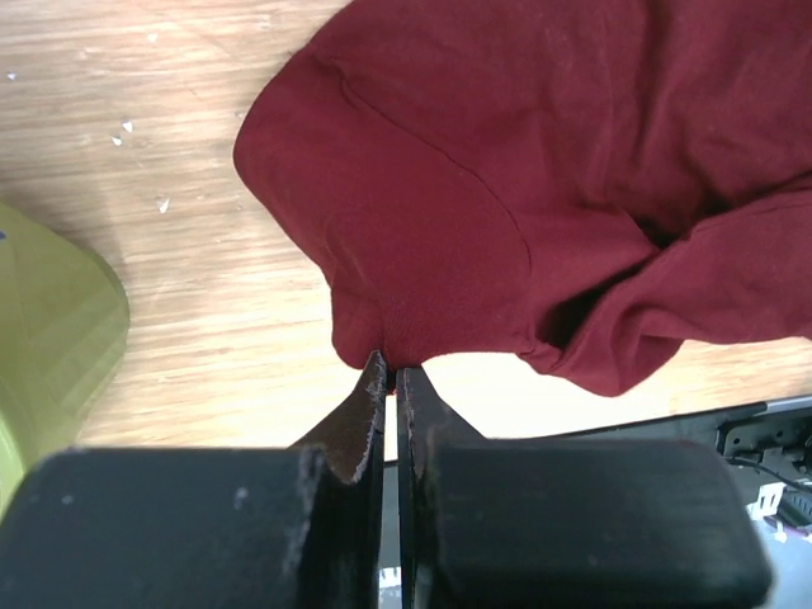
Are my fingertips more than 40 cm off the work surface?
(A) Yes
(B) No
B
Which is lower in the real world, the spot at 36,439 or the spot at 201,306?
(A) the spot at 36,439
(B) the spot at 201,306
B
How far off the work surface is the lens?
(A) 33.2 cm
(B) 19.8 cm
A
